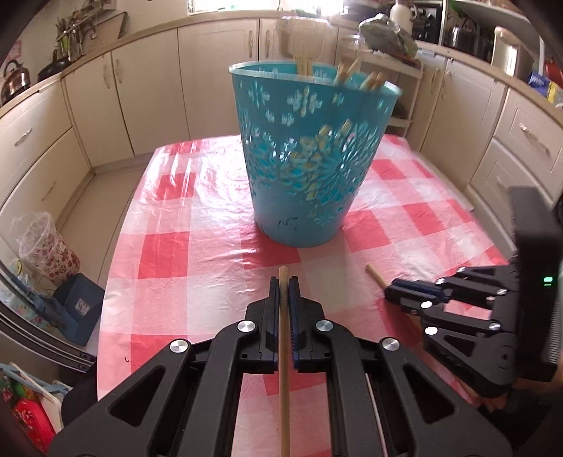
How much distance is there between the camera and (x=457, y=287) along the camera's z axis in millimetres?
132

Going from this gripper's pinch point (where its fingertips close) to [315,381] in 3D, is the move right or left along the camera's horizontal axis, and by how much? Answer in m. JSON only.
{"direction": "right", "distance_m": 0.027}

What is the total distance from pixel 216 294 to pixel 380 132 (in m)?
0.184

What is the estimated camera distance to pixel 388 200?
275 millimetres

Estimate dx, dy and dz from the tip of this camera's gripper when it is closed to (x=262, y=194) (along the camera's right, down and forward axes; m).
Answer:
(-0.015, -0.063, 0.051)

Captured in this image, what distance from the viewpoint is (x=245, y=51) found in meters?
0.727

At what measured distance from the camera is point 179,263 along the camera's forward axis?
0.193 m

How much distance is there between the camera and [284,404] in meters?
0.089

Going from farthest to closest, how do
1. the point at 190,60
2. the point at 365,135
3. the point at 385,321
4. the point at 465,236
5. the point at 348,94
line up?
the point at 190,60 > the point at 465,236 > the point at 385,321 > the point at 365,135 > the point at 348,94

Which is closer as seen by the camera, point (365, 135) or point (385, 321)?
point (365, 135)

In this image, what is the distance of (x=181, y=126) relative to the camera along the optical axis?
3.165ft

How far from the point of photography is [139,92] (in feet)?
2.456

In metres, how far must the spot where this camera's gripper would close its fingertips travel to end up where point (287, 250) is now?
0.085

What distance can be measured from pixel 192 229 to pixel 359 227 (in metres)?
0.189

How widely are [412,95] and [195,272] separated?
1.150 metres

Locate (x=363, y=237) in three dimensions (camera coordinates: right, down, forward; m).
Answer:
(0.094, 0.010, 0.230)

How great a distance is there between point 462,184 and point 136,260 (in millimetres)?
1021

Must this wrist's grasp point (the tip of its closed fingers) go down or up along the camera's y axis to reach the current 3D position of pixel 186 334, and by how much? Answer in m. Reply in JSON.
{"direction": "down", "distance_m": 0.052}

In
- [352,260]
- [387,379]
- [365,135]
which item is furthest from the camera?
[352,260]

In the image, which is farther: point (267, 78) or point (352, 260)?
point (352, 260)

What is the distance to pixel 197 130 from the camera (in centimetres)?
100.8

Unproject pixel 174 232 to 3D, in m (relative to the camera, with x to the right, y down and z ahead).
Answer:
(-0.115, 0.004, 0.218)

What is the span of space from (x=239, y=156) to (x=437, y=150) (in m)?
0.906

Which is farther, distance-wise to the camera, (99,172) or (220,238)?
(99,172)

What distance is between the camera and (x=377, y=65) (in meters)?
0.775

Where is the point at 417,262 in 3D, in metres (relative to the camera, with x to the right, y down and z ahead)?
(0.155, 0.039, 0.208)

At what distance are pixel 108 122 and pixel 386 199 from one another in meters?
1.333
